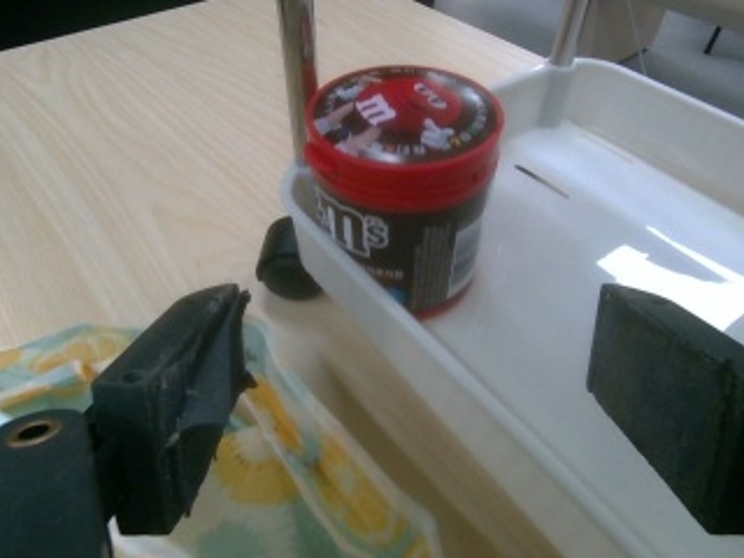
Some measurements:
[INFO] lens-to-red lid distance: 0.157 m.
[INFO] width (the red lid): 0.057 m.
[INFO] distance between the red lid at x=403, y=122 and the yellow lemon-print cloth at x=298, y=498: 0.127 m.
